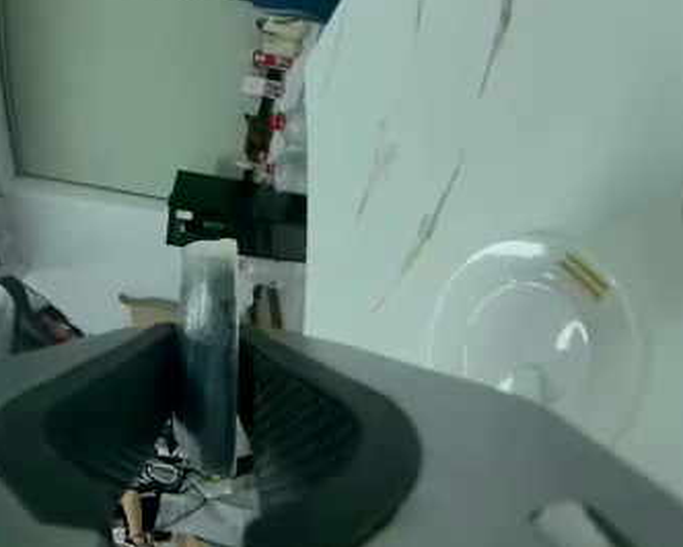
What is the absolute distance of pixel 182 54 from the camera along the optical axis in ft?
5.44

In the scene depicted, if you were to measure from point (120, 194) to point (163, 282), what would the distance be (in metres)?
1.22

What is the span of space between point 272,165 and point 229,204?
435mm

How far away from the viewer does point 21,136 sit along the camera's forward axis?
157.2 centimetres

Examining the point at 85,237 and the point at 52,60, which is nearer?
the point at 52,60

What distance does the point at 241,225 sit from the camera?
2101 mm

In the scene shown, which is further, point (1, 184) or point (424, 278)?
point (1, 184)

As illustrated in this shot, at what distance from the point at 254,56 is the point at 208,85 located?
446 mm

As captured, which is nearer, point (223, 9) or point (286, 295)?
point (223, 9)

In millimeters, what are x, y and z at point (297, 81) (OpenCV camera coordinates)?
(-234, -1353, 1961)

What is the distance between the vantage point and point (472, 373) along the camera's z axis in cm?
25.9

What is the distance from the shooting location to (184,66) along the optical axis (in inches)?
68.17

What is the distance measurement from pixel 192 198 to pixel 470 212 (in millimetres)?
2038

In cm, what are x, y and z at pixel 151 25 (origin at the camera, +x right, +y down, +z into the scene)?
(-121.1, -170.7, 141.1)

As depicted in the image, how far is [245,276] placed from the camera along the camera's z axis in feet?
8.48

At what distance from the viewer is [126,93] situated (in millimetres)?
1708

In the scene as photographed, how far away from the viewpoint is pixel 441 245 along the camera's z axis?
0.30 m

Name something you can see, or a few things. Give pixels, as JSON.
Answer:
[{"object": "clear glass plate", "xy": [533, 323]}]
